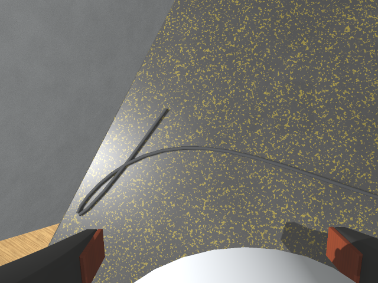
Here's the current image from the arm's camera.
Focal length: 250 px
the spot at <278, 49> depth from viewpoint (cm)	22.8
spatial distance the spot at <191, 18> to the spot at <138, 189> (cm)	17.3
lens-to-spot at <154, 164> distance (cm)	23.4
